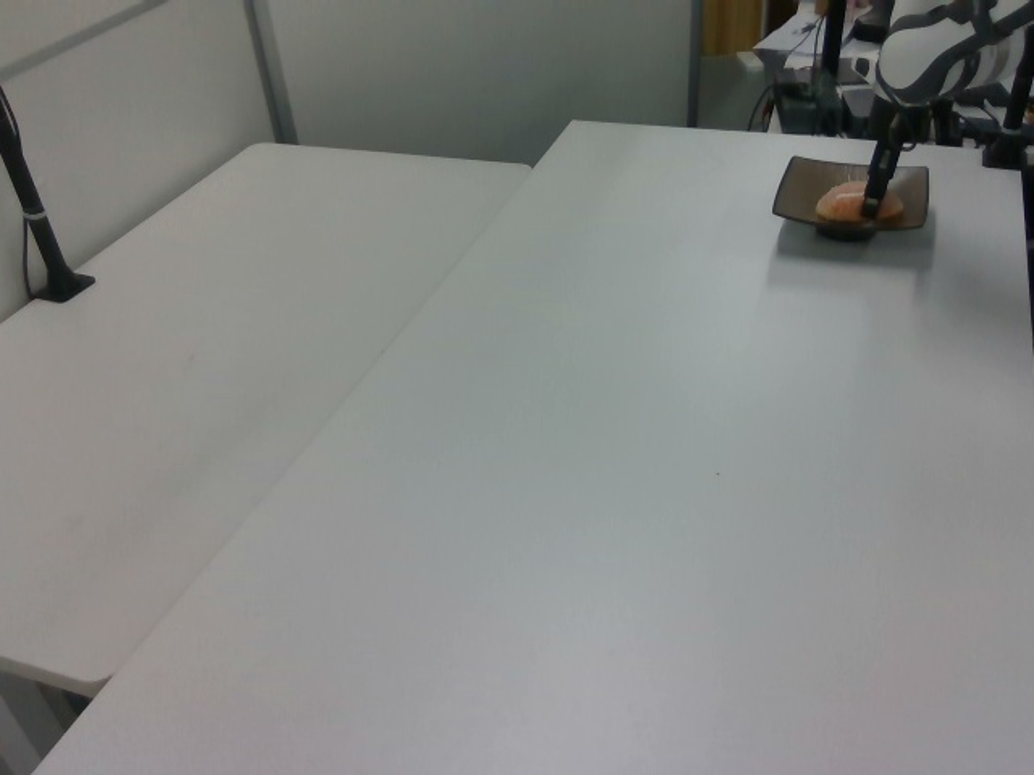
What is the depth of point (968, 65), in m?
1.158
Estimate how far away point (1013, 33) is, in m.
1.065
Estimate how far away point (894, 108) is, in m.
1.340
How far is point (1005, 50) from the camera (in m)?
1.173
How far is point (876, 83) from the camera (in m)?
1.329
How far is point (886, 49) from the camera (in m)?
1.183
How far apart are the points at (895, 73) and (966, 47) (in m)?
0.091
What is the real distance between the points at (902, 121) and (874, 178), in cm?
8.1
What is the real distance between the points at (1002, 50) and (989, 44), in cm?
10.9
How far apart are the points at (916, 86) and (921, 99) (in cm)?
2.0
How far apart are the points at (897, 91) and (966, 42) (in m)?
0.103
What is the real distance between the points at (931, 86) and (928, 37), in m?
0.055
